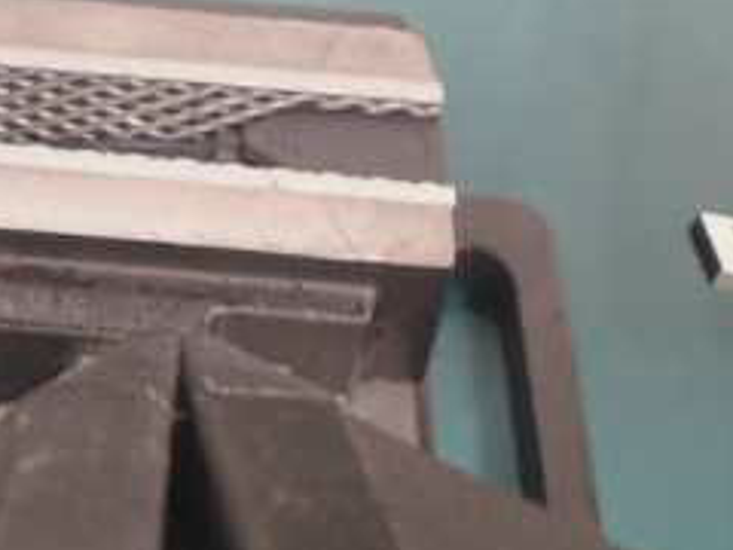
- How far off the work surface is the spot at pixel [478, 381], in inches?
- 0.0 in
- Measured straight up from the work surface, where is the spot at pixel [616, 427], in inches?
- 0.0 in
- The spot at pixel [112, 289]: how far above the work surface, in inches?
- 1.9 in
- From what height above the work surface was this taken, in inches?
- 10.0 in
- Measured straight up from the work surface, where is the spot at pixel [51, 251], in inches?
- 2.0 in
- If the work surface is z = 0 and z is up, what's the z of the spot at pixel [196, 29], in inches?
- 2.2 in
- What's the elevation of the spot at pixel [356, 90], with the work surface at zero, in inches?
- 2.2 in
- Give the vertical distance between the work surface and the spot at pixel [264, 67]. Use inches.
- 2.2 in
